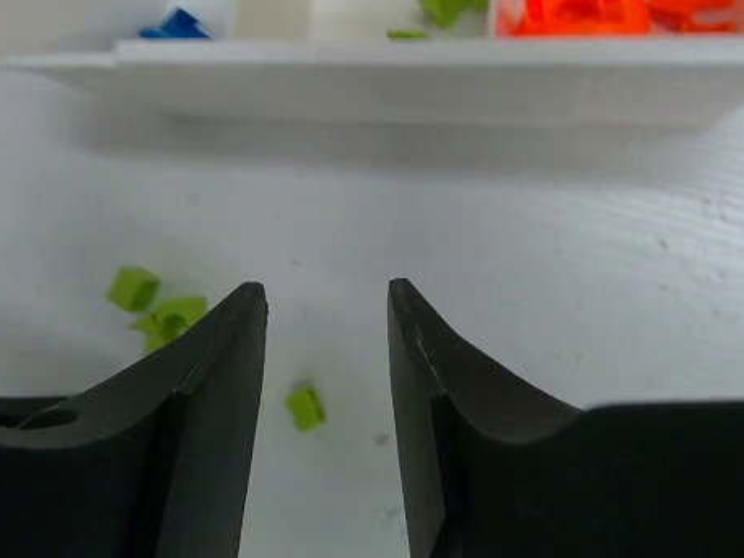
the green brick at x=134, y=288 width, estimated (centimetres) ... 1.7
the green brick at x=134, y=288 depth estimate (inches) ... 10.9
